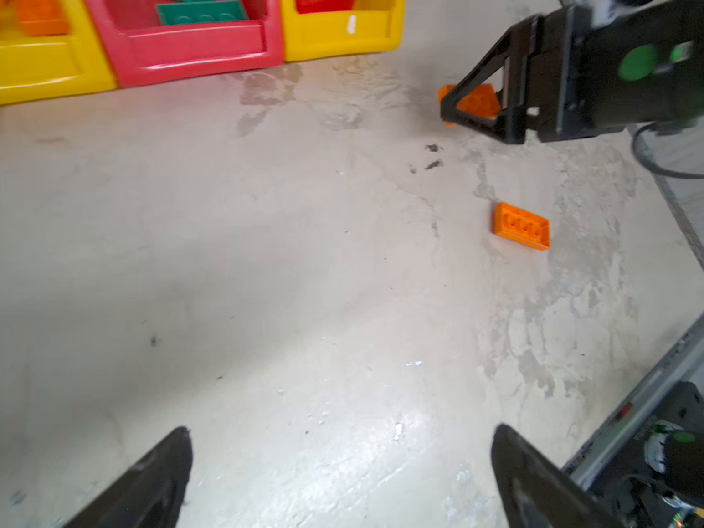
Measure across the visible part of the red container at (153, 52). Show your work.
Real span: about 11.8 cm
Opposite edges: (103, 43), (283, 43)
Span in the image = 283 - 103 = 180 px
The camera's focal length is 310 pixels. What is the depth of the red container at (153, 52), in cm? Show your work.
Depth = focal length * real span / span in the image = 310 * 11.8 / 180 = 20.3 cm
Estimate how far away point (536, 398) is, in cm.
28.8
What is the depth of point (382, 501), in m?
0.223
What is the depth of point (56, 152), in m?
0.208
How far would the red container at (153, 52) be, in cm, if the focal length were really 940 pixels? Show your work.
Depth = focal length * real span / span in the image = 940 * 11.8 / 180 = 61.6 cm
